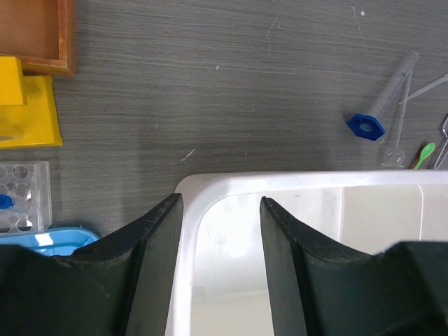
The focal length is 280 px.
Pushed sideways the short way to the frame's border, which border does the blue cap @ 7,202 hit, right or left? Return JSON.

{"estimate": "left"}

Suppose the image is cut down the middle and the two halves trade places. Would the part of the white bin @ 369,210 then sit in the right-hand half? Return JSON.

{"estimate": "no"}

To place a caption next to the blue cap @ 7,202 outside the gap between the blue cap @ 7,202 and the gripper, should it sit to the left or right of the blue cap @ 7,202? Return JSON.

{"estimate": "left"}

